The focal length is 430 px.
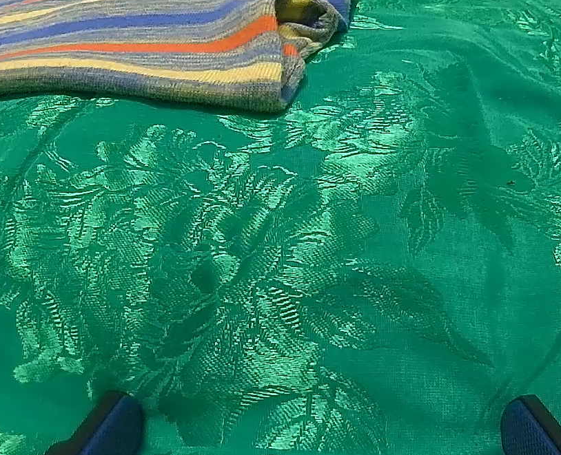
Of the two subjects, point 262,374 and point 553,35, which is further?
point 553,35

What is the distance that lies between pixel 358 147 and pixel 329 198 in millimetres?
26

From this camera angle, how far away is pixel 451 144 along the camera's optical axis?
0.140 meters

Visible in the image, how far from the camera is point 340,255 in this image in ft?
0.360

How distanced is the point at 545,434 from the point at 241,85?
13.9 centimetres

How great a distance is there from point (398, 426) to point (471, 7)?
264mm

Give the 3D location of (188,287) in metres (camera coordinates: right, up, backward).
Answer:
(-0.023, -0.015, -0.103)

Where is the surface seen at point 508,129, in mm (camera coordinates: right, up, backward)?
(90, 41, -147)

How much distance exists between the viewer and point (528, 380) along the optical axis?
8.7 cm

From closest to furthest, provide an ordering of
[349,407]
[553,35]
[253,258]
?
[349,407] → [253,258] → [553,35]

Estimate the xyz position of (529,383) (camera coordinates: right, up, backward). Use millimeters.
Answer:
(62, -38, -86)

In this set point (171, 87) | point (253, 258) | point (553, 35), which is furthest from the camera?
point (553, 35)

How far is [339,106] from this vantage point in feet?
0.497

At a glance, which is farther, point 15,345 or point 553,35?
point 553,35

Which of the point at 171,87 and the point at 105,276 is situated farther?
the point at 171,87

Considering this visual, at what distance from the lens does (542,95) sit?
0.159 metres

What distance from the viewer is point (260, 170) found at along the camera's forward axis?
0.128 meters

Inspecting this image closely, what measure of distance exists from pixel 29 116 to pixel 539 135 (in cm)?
20.5

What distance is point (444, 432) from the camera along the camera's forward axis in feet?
0.272

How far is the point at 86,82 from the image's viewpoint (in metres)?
0.149

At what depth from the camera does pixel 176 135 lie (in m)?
0.137

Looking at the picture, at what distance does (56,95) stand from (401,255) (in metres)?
0.146

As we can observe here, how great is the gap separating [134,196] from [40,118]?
0.066 m
